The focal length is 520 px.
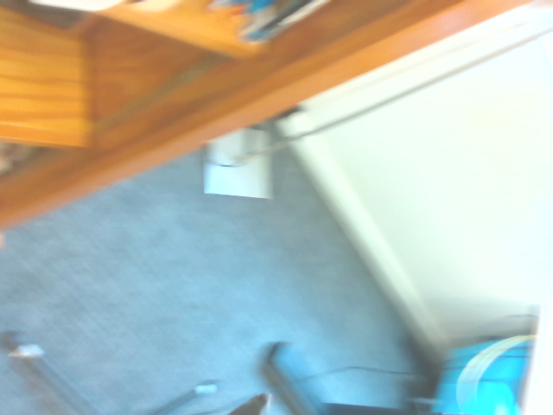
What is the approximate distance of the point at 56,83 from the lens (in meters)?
0.716

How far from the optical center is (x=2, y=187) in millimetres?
841

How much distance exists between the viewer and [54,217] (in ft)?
4.114

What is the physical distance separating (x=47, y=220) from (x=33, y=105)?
24.38 inches

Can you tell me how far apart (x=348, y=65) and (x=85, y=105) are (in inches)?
16.76

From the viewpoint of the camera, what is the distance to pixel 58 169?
0.760 meters

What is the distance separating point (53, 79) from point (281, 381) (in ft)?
4.122

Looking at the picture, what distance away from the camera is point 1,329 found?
1129 mm

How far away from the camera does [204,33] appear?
0.486 meters

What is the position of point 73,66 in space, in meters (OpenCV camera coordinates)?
(-0.286, -0.190, 0.738)

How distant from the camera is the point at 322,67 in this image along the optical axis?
1.607 ft

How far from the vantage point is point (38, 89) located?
696 millimetres

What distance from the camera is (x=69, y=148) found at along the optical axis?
2.408 feet

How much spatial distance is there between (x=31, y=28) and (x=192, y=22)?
1.120 feet

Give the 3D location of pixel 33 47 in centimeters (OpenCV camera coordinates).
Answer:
(-32.3, -20.4, 69.9)

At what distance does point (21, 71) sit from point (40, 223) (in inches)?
24.62

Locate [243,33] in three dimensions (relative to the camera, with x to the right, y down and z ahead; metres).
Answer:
(-0.034, -0.166, 0.518)
